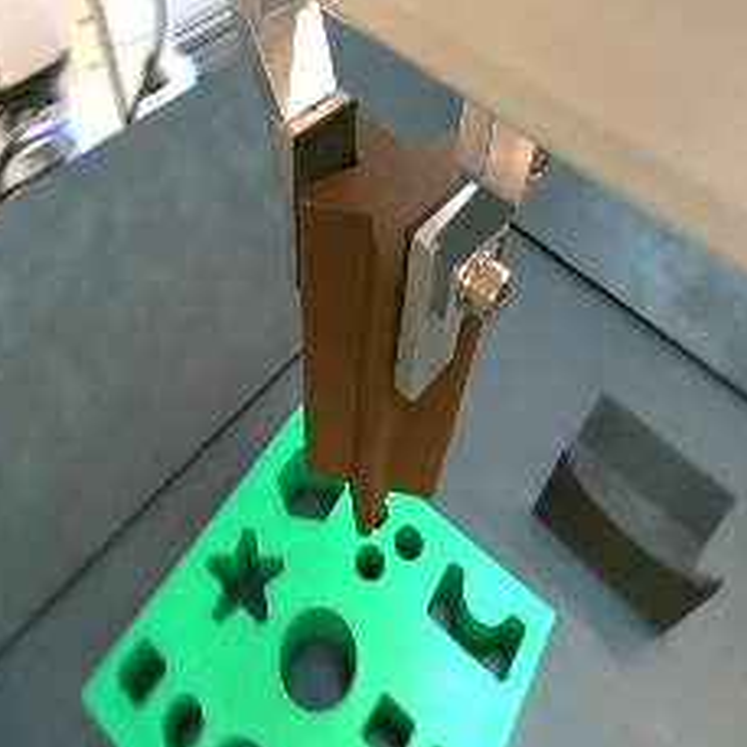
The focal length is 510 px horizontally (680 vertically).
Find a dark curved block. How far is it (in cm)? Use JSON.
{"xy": [640, 503], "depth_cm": 43.7}
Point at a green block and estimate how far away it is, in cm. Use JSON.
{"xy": [220, 663], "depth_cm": 33.5}
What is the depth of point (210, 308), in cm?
46.4
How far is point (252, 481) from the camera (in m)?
0.397
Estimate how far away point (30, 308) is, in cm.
38.2
